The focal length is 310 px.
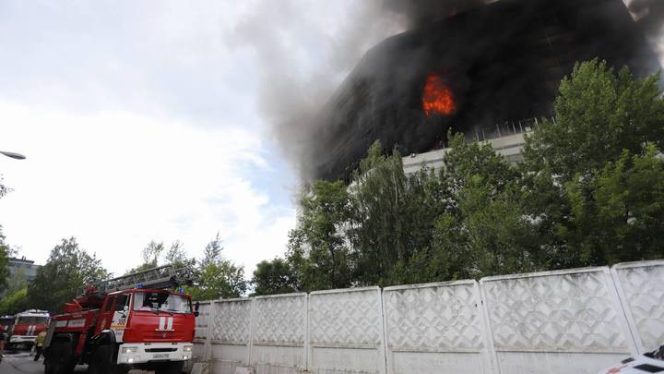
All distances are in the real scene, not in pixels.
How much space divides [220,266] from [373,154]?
15.4 metres

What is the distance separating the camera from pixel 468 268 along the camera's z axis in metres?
13.4

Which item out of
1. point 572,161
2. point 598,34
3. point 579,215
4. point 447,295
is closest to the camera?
point 447,295

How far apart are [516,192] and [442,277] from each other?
16.2ft

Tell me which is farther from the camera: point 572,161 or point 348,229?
point 348,229

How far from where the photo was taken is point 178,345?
906 centimetres

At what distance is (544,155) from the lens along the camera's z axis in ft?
45.3

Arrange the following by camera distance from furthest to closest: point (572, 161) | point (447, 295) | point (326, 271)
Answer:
point (326, 271) > point (572, 161) > point (447, 295)

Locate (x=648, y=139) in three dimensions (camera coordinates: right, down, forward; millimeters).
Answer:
(11720, -1740, 11461)

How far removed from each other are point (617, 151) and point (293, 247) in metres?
17.2

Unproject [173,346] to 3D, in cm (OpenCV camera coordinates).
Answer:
(-456, 459, 892)

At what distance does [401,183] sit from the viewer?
20.5m

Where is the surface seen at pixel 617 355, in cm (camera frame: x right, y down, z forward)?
(470, 277, 511)

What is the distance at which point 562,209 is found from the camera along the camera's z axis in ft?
38.3

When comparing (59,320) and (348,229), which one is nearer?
(59,320)

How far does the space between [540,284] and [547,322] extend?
669 millimetres

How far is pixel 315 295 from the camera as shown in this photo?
8578mm

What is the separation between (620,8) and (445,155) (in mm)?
47503

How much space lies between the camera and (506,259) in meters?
11.5

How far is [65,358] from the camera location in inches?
398

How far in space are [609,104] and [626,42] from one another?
4773 cm

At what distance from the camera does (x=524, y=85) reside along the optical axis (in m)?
49.6

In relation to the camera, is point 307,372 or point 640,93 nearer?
point 307,372
